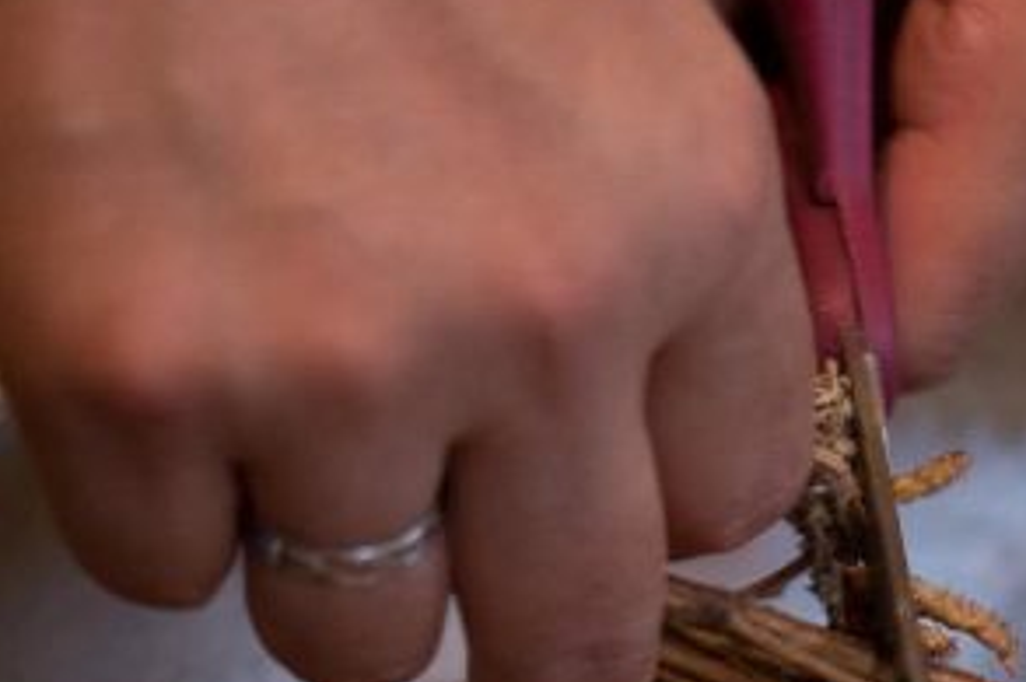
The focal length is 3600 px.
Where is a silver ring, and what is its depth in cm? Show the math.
Location: (348, 554)
Edge pixels: (253, 561), (432, 547)
Size in pixels = √((432 − 253)² + (561 − 547)²) = 180 px
Physical size ≈ 1.9 cm
Distance from the camera = focal length × physical size / size in pixels = 3600 × 1.9 / 180 = 38.0 cm
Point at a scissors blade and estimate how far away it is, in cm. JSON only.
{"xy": [894, 568], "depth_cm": 41.6}
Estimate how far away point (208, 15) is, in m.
0.344
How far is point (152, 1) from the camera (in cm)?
34.5
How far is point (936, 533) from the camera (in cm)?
54.3
